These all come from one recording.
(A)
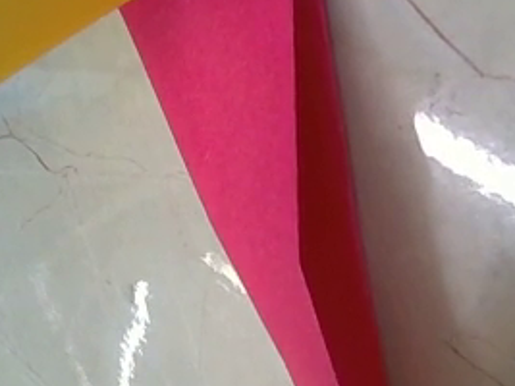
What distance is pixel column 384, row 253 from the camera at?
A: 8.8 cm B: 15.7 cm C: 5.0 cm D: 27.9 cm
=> A: 8.8 cm
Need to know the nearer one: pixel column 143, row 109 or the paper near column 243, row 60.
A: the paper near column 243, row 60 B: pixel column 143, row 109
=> A: the paper near column 243, row 60
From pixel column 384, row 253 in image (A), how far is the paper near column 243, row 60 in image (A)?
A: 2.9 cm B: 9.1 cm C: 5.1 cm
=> A: 2.9 cm
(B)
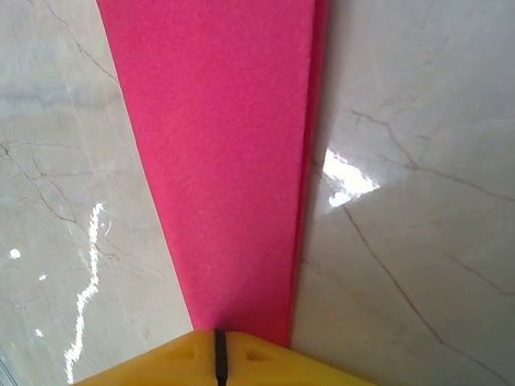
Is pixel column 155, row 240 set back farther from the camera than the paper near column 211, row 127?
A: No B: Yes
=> B: Yes
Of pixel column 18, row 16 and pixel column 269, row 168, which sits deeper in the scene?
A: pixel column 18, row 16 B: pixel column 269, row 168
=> A: pixel column 18, row 16
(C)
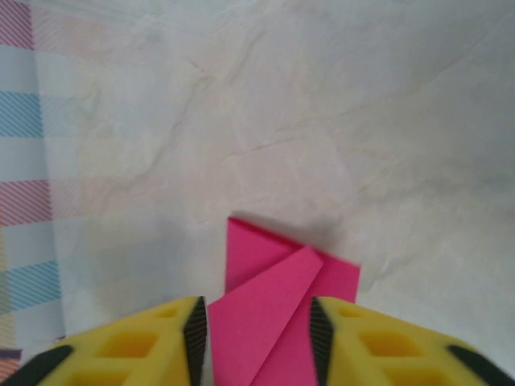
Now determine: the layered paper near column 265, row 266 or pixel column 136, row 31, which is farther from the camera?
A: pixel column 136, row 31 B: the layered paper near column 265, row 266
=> A: pixel column 136, row 31
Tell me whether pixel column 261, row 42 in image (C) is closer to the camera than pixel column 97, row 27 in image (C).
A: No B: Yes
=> B: Yes
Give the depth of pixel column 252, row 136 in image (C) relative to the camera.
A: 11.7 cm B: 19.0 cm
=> B: 19.0 cm
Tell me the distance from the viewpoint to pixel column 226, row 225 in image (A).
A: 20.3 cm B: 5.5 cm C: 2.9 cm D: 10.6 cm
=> D: 10.6 cm
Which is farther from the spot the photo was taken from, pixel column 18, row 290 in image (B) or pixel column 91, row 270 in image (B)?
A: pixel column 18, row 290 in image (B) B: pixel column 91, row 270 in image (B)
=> A: pixel column 18, row 290 in image (B)
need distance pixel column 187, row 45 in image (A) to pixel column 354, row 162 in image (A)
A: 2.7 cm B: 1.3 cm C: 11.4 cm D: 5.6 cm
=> A: 2.7 cm
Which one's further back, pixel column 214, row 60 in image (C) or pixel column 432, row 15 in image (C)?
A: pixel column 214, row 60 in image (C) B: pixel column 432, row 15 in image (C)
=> A: pixel column 214, row 60 in image (C)
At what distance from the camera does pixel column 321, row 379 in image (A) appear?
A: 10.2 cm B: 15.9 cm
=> A: 10.2 cm
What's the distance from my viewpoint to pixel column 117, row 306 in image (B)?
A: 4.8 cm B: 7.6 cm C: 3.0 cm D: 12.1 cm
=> D: 12.1 cm
